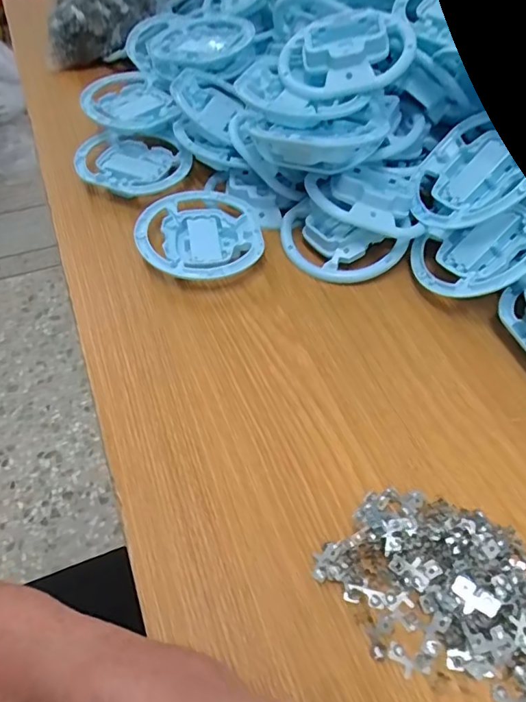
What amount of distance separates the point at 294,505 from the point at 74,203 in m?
0.350

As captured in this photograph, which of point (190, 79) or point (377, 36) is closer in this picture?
point (377, 36)

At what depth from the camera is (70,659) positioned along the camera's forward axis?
0.608ft

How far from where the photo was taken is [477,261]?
39.7 centimetres

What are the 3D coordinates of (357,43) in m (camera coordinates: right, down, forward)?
(0.070, -0.230, 0.387)

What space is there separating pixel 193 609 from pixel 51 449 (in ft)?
3.315

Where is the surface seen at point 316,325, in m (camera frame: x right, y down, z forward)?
(0.040, -0.019, 0.388)

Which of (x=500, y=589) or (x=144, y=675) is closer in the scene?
(x=144, y=675)

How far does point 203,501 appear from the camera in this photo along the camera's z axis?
0.971 ft

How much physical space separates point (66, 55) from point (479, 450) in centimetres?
64.7

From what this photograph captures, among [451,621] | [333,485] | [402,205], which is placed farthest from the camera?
[402,205]

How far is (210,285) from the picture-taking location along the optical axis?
1.309ft

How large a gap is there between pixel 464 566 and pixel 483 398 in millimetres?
124

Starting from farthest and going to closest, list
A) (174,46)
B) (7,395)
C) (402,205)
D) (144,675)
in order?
1. (7,395)
2. (174,46)
3. (402,205)
4. (144,675)

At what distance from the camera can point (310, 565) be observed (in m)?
0.279

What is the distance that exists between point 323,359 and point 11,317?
141.2 cm

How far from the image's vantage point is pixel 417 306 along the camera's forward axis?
0.405 metres

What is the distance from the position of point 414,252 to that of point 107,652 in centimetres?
35.8

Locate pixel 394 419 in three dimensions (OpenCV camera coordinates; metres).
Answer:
(0.087, 0.046, 0.344)

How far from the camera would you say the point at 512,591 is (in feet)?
0.892

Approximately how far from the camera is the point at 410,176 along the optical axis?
0.442 metres

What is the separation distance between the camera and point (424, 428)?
0.342 metres

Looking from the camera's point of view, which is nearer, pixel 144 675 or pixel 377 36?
pixel 144 675
